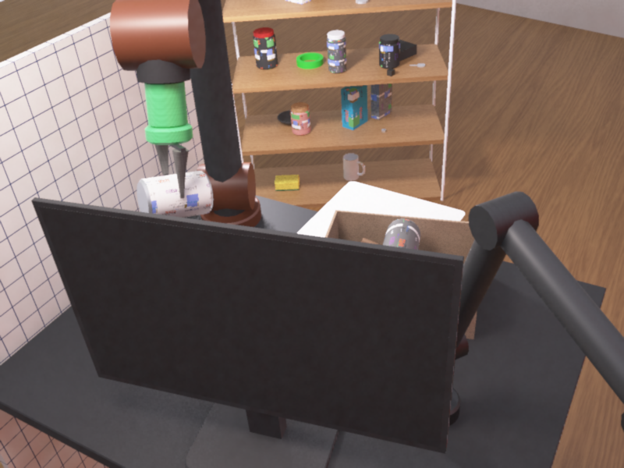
1. How far is the surface at <138, 381> from me, looking through this camera, in m? Format: JSON
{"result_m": 1.064}
2. the monitor located at <264, 329> or the can located at <169, 198> nearer to camera
Format: JSON
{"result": "monitor"}
3. Please report the distance between the lens and the surface at <452, 427>. Use m. Format: JSON
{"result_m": 1.065}
4. The surface at <194, 372> closer than 2.2 m to the lens? Format: JSON
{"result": true}
5. I want to know how far the surface at <431, 272> is from the camera. Use m. Format: JSON
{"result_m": 0.749}
6. What is the distance between the camera and the surface at <231, 425>, in m? Format: JSON
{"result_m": 1.084}
